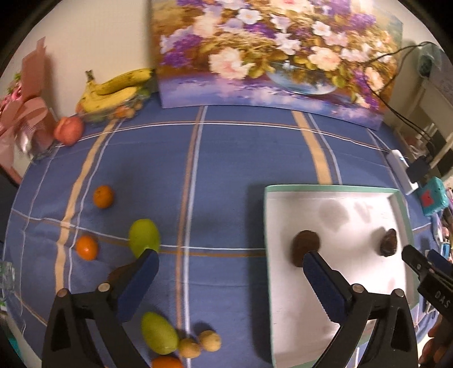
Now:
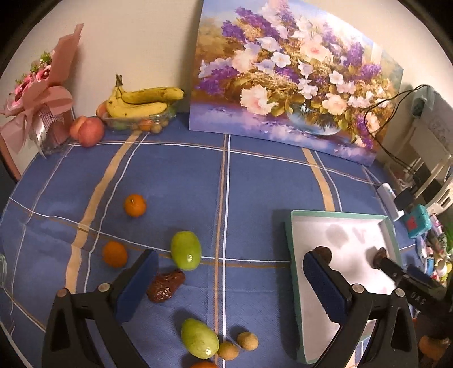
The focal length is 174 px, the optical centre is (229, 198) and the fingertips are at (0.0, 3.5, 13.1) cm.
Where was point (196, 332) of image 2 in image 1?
[152, 327]
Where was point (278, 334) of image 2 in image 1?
[249, 334]
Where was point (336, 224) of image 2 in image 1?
[333, 200]
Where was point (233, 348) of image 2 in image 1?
[192, 347]
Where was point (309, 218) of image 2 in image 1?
[295, 194]
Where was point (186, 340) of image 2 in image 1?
[144, 334]
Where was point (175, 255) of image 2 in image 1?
[132, 244]
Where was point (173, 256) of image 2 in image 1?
[130, 246]
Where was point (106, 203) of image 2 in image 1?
[81, 199]
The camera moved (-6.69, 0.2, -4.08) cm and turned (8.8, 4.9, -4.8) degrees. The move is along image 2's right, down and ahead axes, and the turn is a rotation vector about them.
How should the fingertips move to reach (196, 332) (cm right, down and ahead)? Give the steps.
Same point in image 1: (152, 327)
Lens distortion: too large to triangulate
Estimated depth ≈ 14.1 cm
Right of the camera ≈ -3.5 cm
Down from the camera ≈ 14.1 cm
From the fingertips = (right, down, depth) − fingertips = (-3.5, 14.1, 14.1) − (0.0, 3.5, 13.1) = (-3.5, 10.6, 1.0) cm
Between the fingers? no
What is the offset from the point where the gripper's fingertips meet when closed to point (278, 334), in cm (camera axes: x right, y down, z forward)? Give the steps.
Same point in image 1: (249, 334)
Lens distortion: too large to triangulate
Estimated depth ≈ 17.0 cm
Right of the camera ≈ 6.5 cm
Down from the camera ≈ 17.8 cm
From the fingertips = (right, down, depth) − fingertips = (6.5, 17.8, 17.0) − (0.0, 3.5, 13.1) = (6.5, 14.3, 3.9) cm
Between the fingers? no
